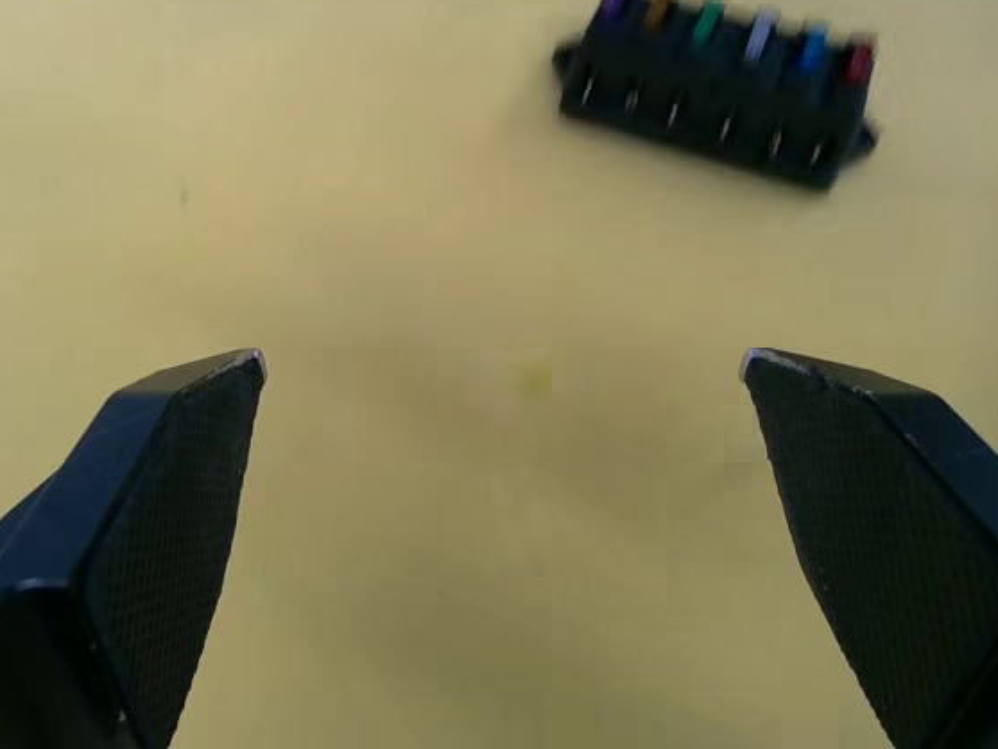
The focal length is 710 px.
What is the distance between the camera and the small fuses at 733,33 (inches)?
8.8in

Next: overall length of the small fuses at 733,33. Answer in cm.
9.6cm

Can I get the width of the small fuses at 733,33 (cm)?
4.4cm

